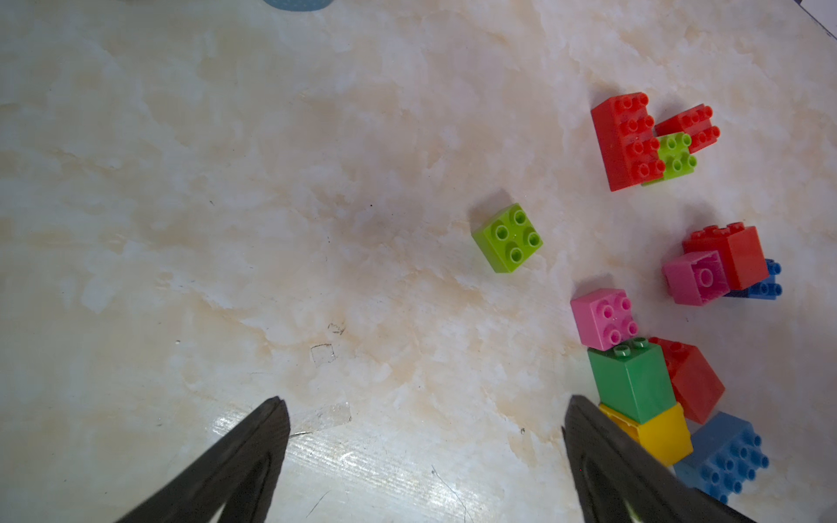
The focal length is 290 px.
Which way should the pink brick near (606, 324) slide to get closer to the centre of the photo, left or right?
left

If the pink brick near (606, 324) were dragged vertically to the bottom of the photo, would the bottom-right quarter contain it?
yes

